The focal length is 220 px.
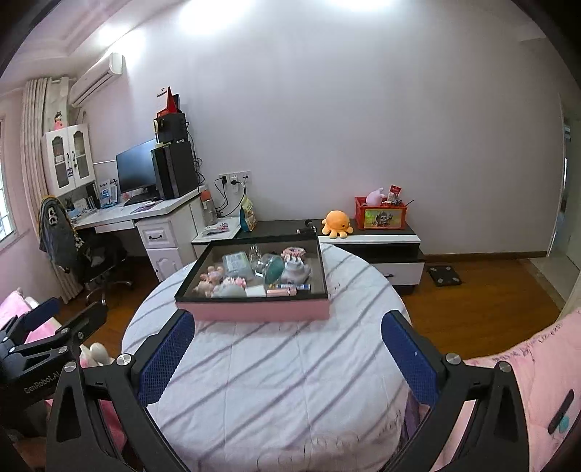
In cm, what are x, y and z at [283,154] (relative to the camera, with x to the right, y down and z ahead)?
(-2.1, -64.7, 143.2)

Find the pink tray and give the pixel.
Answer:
(254, 310)

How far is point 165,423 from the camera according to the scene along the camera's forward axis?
201mm

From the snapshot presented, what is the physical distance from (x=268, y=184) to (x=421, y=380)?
157.9 centimetres

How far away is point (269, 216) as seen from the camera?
1.66 m

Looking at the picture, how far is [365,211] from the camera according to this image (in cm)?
133.0

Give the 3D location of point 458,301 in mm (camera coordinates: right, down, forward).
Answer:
(1189, 365, 1182)

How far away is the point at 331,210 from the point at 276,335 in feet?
4.39

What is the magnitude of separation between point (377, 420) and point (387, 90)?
1.66 m

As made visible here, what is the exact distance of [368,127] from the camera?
126.2 cm

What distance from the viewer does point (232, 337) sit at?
0.35 metres

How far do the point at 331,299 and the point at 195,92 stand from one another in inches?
66.60

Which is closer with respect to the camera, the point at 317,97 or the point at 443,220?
the point at 317,97

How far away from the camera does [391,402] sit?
0.714ft

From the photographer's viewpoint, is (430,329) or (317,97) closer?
(430,329)

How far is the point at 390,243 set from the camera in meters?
1.22

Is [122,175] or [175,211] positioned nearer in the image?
[175,211]

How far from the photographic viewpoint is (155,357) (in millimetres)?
69
